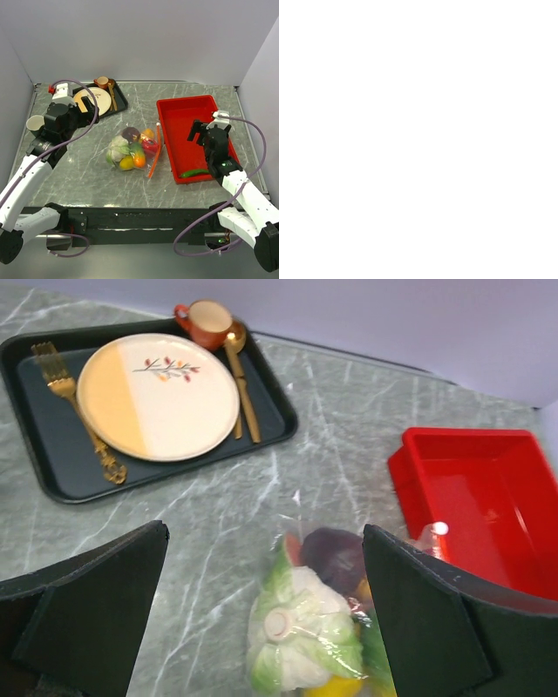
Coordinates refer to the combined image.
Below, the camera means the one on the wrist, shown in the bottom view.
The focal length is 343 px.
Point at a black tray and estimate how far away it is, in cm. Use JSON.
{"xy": [52, 465], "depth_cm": 39.7}
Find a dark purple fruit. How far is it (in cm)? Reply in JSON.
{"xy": [336, 554], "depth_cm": 36.9}
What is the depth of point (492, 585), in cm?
8.4
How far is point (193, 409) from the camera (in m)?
0.478
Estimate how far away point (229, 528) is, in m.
0.438
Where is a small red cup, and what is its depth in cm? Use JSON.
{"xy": [207, 321], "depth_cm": 49.3}
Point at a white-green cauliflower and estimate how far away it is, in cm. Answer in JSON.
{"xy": [301, 628], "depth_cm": 32.3}
